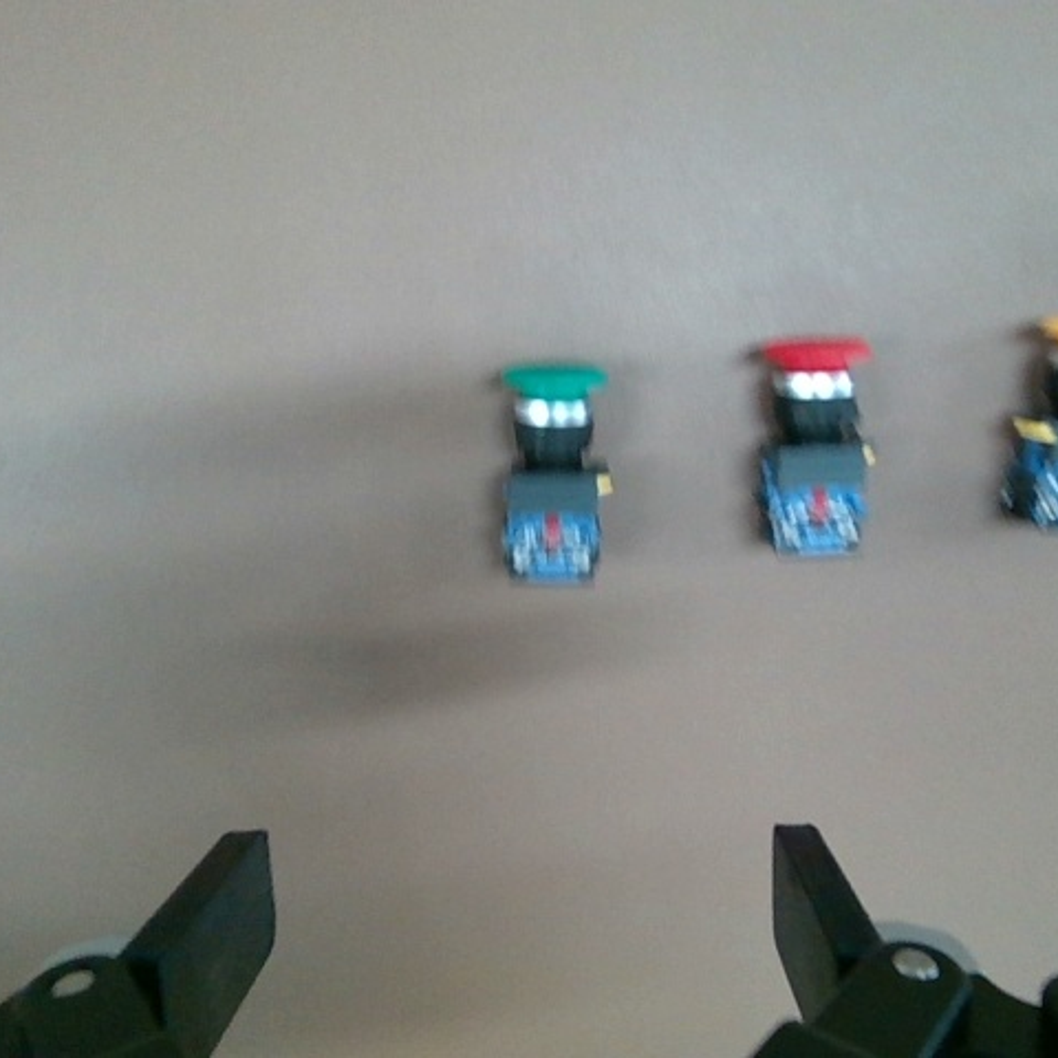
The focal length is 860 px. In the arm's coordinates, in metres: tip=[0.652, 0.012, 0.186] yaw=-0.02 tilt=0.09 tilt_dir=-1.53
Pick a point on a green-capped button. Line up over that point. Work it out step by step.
Green-capped button: at (532, 380)
Going straight down, the gripper lands at: (543, 588)
Offset right in the picture ≈ -0.002 m
Offset up in the picture ≈ 0.084 m
Picture right, in the arm's axes = (cos(yaw), sin(yaw)) = (cos(-0.02), sin(-0.02)) = (1.000, -0.020)
Picture up, in the arm's axes = (-sin(yaw), cos(yaw)) = (0.020, 1.000)
Move = offset right · picture right + offset up · picture up = -0.002 · (1.000, -0.020) + 0.084 · (0.020, 1.000) = (0.000, 0.084) m
New position = tip + move = (0.652, 0.012) + (0.000, 0.084) = (0.652, 0.096) m
Length of the move = √(0.000² + 0.084²) = 0.084 m
Lined up already (within 0.02 m)? 0.084 ≥ 0.02, so no
